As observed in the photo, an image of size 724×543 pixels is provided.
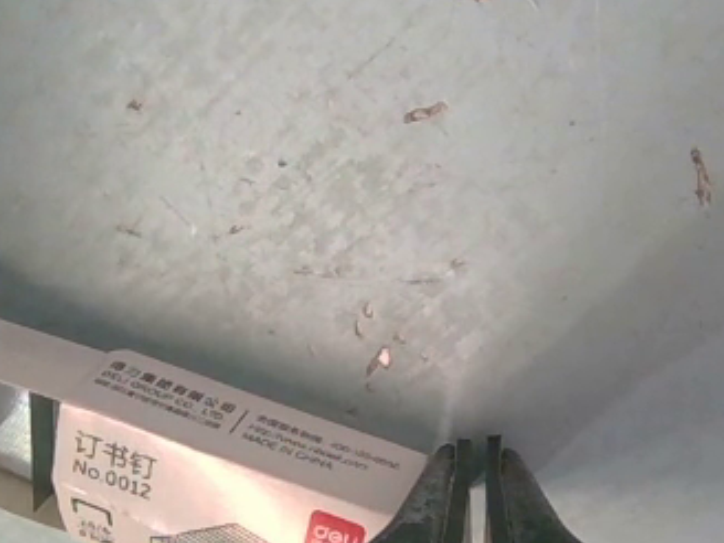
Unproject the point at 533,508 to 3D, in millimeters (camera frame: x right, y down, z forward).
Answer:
(20, 28, 109)

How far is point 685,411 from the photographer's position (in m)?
0.134

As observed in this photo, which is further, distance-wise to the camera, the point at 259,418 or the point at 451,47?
the point at 259,418

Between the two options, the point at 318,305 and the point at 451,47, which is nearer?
the point at 451,47

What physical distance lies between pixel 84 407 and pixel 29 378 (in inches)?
0.43

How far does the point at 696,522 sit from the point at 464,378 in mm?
43

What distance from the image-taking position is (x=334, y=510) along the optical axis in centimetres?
13.7

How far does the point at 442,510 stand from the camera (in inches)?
4.26

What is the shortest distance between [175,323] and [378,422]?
0.036m

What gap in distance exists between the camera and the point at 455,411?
5.75 inches

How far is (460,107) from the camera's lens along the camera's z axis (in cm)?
12.7

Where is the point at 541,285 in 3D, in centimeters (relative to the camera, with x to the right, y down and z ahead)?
(2.6, 0.2, 13.3)

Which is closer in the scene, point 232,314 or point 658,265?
point 658,265

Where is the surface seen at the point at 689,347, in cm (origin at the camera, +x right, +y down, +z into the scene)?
(4.6, 1.1, 13.0)

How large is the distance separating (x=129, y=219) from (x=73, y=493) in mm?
43

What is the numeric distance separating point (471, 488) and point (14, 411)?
0.076 meters

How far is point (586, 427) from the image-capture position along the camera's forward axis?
0.140m

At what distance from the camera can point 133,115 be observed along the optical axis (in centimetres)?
14.3

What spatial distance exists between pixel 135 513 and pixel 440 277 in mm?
60

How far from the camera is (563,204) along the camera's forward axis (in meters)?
0.128

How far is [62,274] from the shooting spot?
15.9cm
